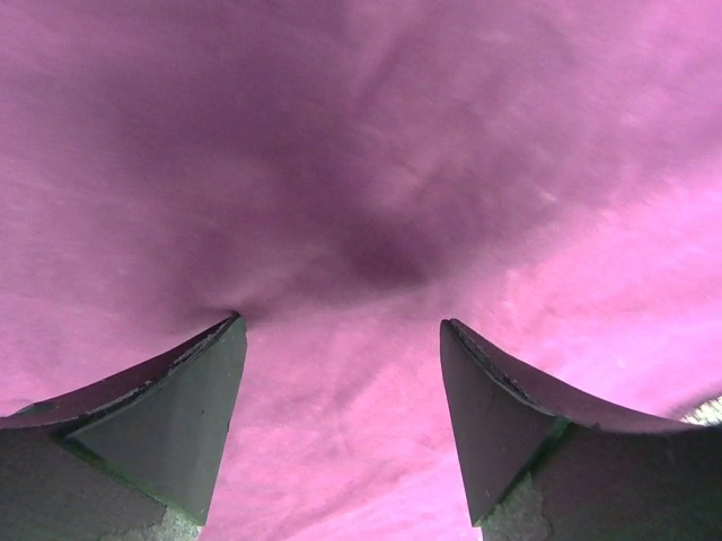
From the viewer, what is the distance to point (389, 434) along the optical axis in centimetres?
23.4

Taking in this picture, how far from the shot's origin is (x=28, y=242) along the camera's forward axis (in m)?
0.116

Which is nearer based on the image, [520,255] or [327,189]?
[327,189]

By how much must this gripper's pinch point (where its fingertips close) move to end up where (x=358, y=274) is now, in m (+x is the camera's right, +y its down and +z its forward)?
(0.005, -0.017, -0.010)

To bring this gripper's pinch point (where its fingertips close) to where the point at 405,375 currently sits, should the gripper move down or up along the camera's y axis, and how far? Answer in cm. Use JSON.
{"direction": "down", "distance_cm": 2.6}

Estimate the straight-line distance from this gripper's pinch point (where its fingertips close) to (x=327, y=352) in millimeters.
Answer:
25

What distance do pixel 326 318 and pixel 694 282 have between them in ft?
0.453

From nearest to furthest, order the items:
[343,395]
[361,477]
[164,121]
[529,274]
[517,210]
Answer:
1. [164,121]
2. [517,210]
3. [529,274]
4. [343,395]
5. [361,477]

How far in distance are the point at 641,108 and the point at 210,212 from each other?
11.1cm

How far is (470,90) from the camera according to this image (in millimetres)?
99

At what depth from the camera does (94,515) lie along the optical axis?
0.068 meters

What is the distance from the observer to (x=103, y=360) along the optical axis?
0.157 metres

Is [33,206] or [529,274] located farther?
[529,274]

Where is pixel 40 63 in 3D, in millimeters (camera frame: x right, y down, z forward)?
(-62, -41, 85)

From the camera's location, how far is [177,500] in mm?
95

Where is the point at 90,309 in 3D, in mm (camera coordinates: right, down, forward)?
(-83, 11, 137)

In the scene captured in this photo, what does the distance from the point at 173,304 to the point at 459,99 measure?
0.103 metres

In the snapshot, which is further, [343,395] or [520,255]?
[343,395]

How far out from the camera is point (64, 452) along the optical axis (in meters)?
0.059

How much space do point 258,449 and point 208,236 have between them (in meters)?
0.147

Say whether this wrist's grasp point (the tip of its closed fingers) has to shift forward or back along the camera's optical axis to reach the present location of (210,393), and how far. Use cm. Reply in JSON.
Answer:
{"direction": "back", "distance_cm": 3.4}

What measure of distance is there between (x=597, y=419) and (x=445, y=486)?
11.10 inches

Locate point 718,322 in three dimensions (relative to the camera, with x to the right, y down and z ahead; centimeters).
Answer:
(15.6, 2.1, 19.0)

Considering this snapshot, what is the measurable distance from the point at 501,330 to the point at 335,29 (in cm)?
12.7

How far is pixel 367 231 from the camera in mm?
126

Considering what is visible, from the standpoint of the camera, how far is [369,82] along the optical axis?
0.095m

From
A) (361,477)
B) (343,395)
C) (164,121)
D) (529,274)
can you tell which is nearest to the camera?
(164,121)
